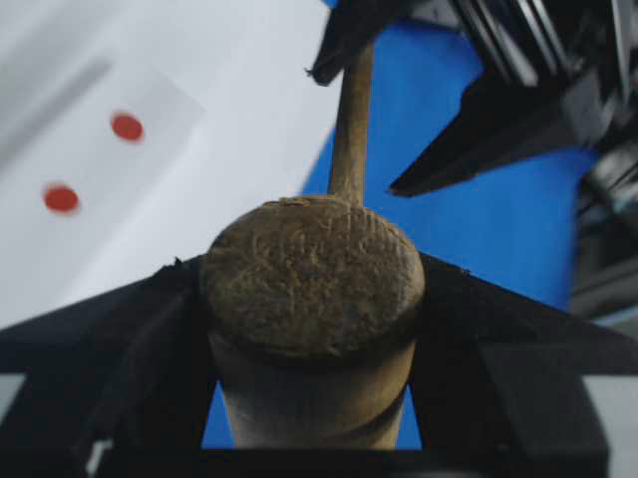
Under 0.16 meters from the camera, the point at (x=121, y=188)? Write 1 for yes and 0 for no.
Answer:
0
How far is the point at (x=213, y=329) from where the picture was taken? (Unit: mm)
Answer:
Roughly 106 millimeters from the viewpoint.
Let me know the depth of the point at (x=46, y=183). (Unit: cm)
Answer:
It's 29.8 centimeters away.
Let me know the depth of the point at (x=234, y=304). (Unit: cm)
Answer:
Depth: 10.6 centimeters.
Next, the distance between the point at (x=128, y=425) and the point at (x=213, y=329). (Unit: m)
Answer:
They're about 0.021 meters apart.
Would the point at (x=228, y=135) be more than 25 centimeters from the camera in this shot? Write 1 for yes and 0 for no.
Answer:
1
